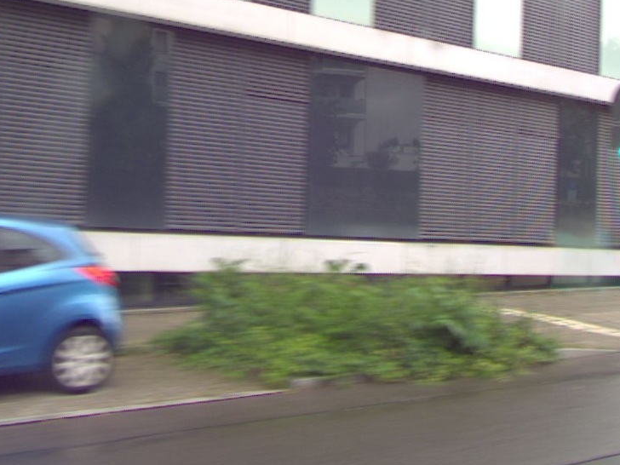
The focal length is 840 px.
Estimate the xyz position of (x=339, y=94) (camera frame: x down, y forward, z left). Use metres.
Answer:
(-2.30, 14.77, -0.47)

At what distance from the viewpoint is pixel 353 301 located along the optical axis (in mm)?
8791

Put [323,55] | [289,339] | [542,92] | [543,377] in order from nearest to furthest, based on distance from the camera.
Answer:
[289,339] → [543,377] → [323,55] → [542,92]

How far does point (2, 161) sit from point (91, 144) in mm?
1394

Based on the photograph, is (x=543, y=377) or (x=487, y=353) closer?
(x=487, y=353)

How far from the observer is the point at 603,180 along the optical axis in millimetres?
19753

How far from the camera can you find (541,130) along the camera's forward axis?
18353mm

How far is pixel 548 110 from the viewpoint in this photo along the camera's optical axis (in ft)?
60.9

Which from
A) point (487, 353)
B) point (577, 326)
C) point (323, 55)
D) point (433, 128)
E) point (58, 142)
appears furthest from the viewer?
point (433, 128)

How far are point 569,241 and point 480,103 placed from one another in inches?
157

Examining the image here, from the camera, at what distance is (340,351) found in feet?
28.1

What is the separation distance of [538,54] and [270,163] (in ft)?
24.1

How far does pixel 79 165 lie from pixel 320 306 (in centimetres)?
454

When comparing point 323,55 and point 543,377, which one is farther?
point 323,55

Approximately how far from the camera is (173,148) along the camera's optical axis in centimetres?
1275

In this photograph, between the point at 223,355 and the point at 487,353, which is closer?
the point at 223,355

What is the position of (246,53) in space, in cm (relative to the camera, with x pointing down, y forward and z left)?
(-280, 1355, 105)

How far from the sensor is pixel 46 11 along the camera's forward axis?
11.4 meters

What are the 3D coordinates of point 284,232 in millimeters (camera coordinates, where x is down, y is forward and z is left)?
(9, 14304, 458)

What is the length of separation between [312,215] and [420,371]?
20.8ft

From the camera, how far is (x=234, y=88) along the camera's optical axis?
13.5 metres

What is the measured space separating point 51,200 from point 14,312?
517 centimetres

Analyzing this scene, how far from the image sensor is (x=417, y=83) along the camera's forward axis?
52.2ft
